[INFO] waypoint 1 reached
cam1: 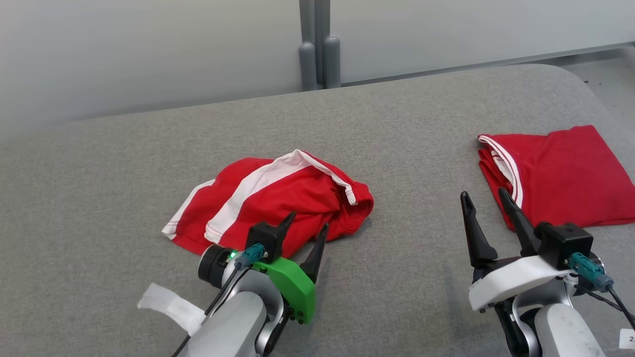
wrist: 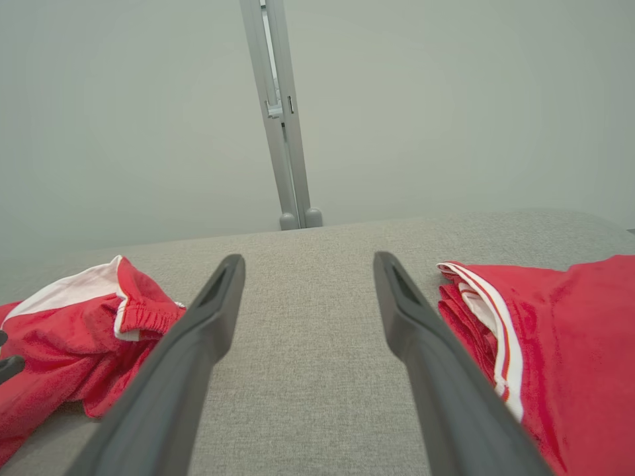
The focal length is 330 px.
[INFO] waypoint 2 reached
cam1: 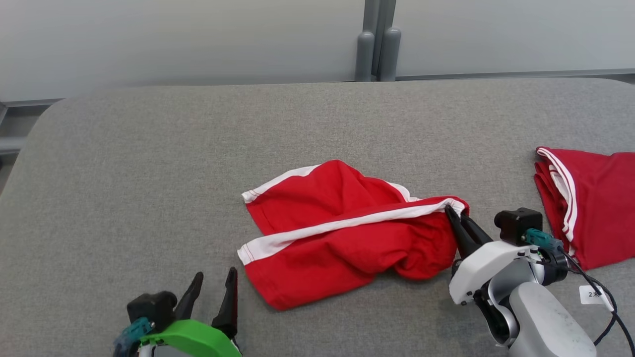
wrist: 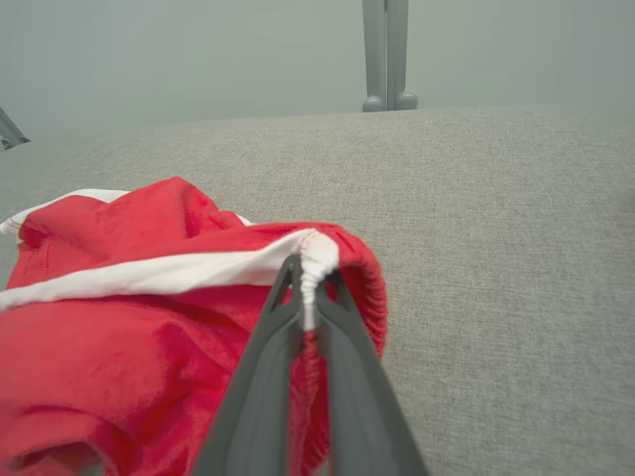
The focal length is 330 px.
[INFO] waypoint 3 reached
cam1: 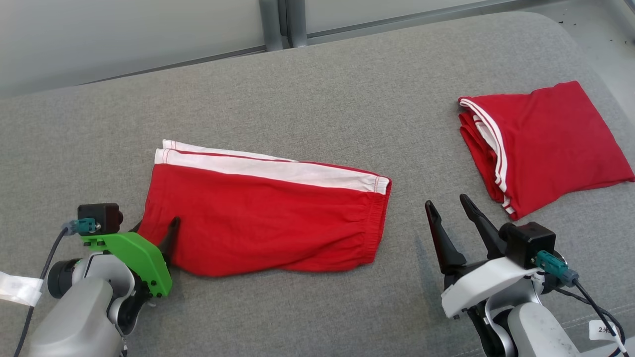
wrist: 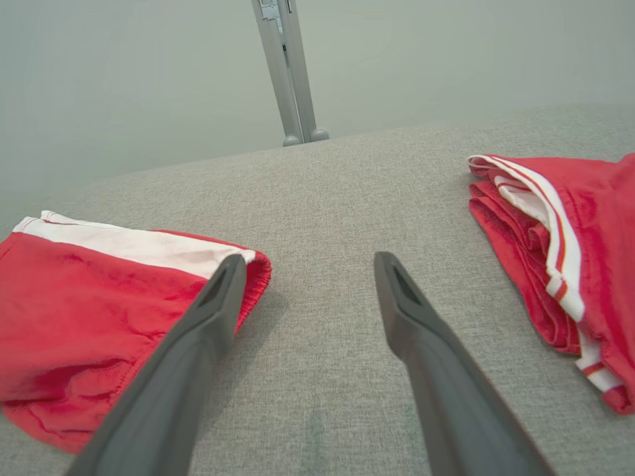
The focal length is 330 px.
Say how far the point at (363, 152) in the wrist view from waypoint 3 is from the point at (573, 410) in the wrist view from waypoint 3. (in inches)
~10.5 inches.

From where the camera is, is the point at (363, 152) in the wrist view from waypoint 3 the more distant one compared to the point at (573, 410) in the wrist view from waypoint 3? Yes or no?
Yes.

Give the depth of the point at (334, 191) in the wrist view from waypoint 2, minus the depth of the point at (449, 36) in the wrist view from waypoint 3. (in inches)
-14.3 inches.

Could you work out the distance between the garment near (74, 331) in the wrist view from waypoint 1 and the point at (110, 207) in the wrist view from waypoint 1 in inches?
~24.6 inches.

